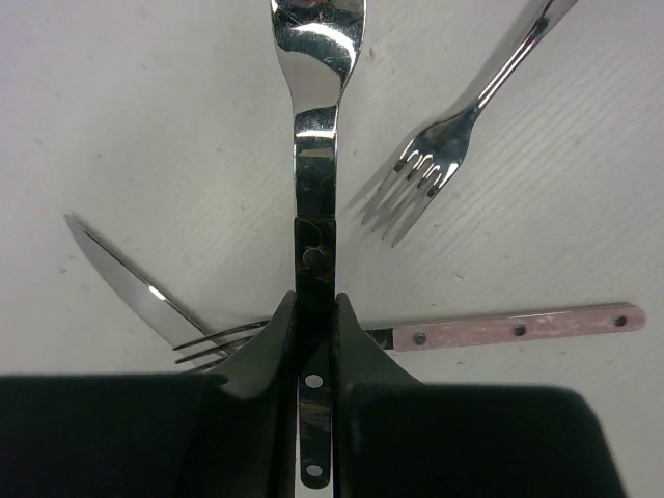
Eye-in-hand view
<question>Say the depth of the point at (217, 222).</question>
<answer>7.1 in</answer>
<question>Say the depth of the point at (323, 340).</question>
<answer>4.9 in</answer>
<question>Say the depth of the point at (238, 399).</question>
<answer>2.4 in</answer>
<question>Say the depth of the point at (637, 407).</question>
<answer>7.7 in</answer>
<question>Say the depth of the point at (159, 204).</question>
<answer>7.1 in</answer>
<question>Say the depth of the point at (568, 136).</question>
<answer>6.5 in</answer>
